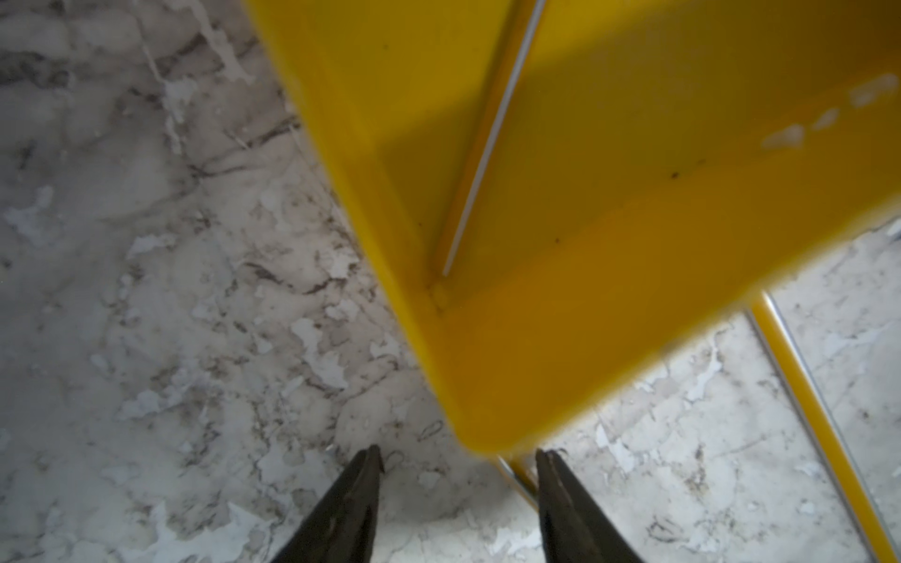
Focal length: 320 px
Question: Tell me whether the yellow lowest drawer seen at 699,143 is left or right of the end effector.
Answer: right

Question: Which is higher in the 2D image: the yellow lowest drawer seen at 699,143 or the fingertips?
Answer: the yellow lowest drawer seen at 699,143

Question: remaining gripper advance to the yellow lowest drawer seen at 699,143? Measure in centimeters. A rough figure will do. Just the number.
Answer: 4

